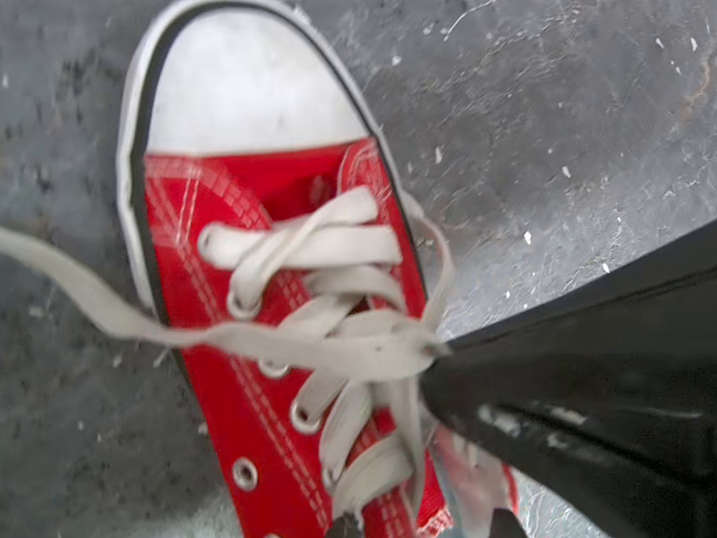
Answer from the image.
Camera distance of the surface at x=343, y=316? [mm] 118 millimeters
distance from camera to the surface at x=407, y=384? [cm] 10.6 centimeters
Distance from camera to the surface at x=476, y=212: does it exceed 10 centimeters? Yes
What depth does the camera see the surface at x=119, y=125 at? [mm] 167 millimeters
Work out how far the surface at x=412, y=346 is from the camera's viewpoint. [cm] 9.9 centimeters
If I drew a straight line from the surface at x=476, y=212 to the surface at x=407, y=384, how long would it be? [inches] 5.1 inches
